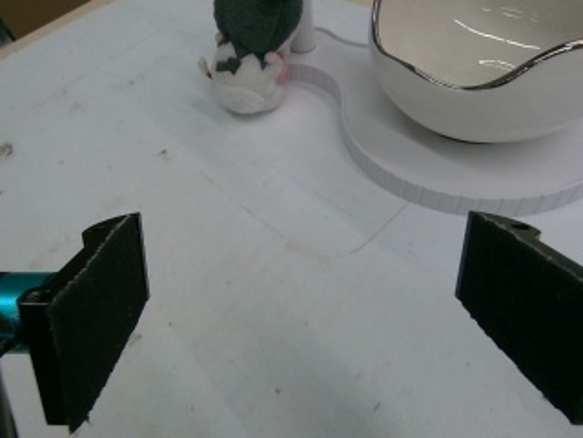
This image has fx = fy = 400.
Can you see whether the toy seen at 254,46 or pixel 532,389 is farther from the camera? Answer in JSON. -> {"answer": "toy seen at 254,46"}
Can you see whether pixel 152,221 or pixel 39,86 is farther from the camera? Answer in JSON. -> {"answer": "pixel 39,86"}
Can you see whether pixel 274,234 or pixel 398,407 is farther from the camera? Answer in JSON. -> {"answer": "pixel 274,234"}
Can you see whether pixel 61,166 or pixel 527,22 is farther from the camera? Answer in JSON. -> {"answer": "pixel 61,166"}
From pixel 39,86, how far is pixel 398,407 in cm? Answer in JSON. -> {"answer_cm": 42.8}
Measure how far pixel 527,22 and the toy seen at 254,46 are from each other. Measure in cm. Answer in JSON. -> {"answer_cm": 16.9}
